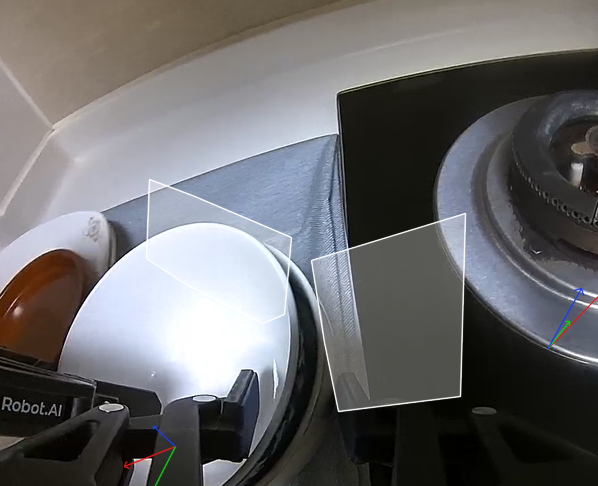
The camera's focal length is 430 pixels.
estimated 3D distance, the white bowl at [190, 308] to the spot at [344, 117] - 8.3 inches
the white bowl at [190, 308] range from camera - 7.0 inches
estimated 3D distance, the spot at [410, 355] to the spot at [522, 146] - 4.8 inches
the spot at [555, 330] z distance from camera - 6.4 inches
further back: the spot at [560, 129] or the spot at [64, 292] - the spot at [64, 292]
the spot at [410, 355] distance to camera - 7.3 inches
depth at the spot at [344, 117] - 12.7 inches
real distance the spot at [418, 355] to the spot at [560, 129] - 5.7 inches
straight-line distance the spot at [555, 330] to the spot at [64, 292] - 12.9 inches
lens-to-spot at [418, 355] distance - 7.3 inches
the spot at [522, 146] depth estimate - 7.6 inches
